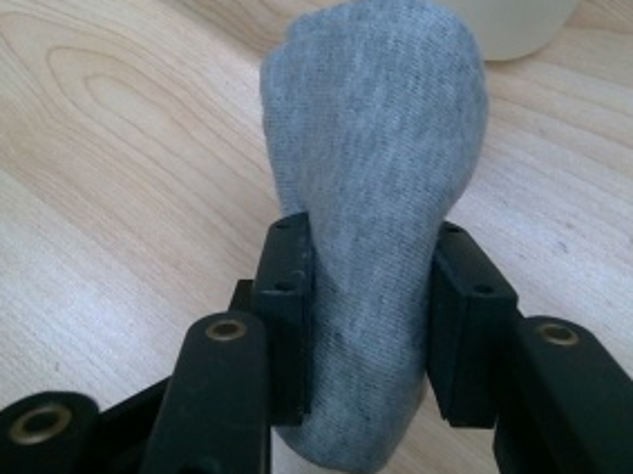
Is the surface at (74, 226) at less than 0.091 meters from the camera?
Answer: No.
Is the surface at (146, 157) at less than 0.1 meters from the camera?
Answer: No.
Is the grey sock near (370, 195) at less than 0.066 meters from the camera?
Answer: No.
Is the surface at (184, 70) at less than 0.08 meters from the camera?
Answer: No.
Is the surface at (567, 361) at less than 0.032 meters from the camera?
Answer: No.
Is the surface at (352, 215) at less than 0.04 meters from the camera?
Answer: No.
